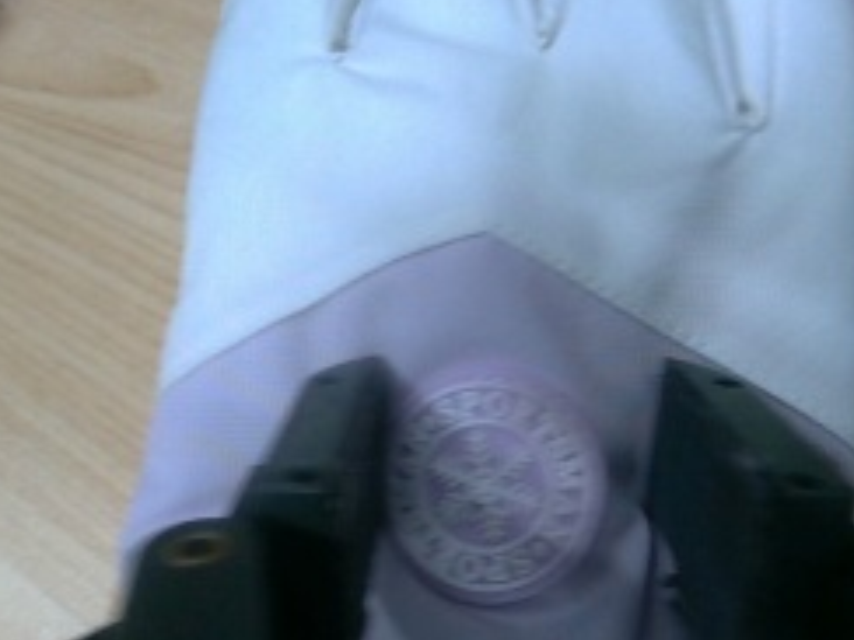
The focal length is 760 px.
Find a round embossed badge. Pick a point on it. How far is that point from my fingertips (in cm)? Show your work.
Where the fingertips would meet: pixel (502, 449), depth ~ 11.2 cm
Round embossed badge: pixel (498, 459), depth ~ 9.3 cm
Forward = object depth - fingertip depth = 9.3 - 11.2 = -1.9 cm
Right of the fingertips ~ -0.2 cm
Down from the fingertips ~ 0.0 cm
Distance = sqrt(forward**2 + right**2 + down**2) = sqrt((-1.9)**2 + (-0.2)**2 + 0.0**2) = 1.9 cm
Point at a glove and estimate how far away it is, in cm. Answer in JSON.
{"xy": [530, 197], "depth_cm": 9.7}
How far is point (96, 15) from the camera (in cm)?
17.7
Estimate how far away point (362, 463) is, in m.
0.083
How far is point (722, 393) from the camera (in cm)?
8.8
